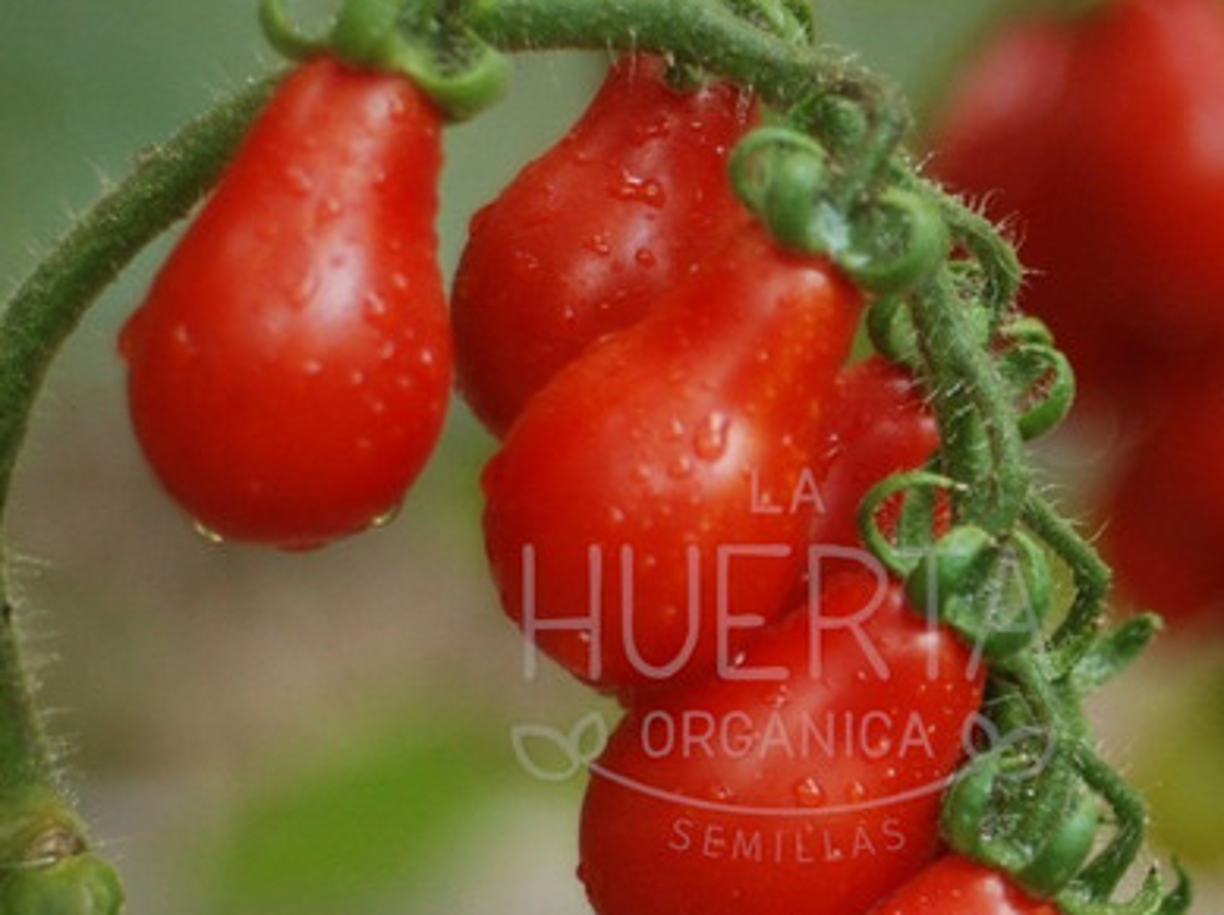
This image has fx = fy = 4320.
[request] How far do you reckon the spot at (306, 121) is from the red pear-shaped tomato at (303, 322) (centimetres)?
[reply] 1.9 cm
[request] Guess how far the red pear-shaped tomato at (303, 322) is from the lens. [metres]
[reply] 0.381 m
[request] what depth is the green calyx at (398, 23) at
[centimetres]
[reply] 39.0 cm
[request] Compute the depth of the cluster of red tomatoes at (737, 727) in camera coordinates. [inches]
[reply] 16.0 in
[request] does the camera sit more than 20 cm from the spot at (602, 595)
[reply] yep
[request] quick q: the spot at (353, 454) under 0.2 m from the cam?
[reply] nope
